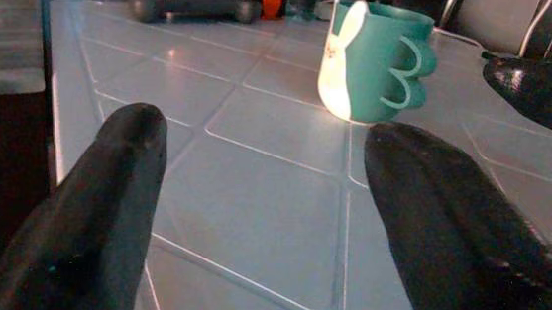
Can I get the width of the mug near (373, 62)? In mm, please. It's about 89 mm across.
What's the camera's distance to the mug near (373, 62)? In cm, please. That's 31.3 cm.
